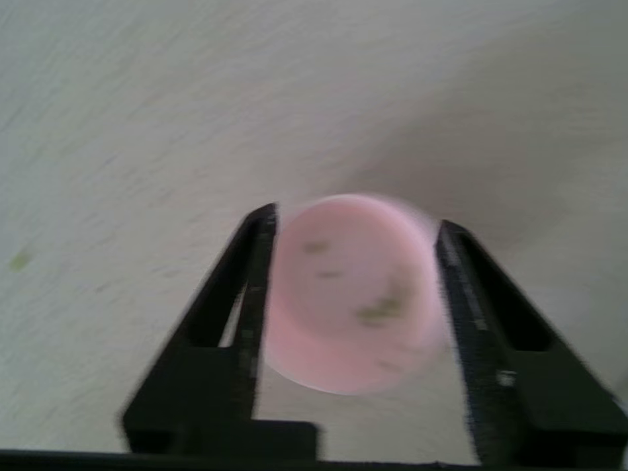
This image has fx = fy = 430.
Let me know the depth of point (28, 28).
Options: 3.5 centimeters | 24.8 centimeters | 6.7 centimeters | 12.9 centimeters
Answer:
24.8 centimeters
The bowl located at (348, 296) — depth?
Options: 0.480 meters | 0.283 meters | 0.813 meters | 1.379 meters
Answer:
0.283 meters
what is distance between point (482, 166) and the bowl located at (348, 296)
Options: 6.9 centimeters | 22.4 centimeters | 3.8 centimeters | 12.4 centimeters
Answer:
12.4 centimeters
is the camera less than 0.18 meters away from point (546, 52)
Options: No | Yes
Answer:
No
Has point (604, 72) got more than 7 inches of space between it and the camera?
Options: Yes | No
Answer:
Yes
